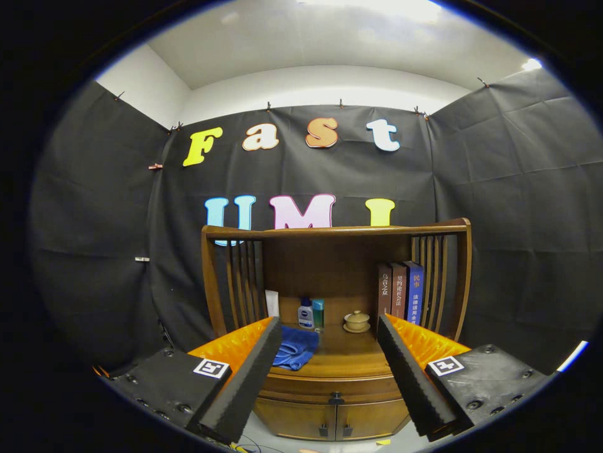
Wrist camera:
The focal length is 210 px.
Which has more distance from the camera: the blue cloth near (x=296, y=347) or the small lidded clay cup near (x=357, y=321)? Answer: The small lidded clay cup
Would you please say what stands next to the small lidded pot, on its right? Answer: A row of upright books stands to the right of the small lidded pot.
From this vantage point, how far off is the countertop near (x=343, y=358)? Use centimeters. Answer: 42.2 cm
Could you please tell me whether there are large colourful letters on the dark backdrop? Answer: Yes, there are.
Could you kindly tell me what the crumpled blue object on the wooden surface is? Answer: A blue cloth
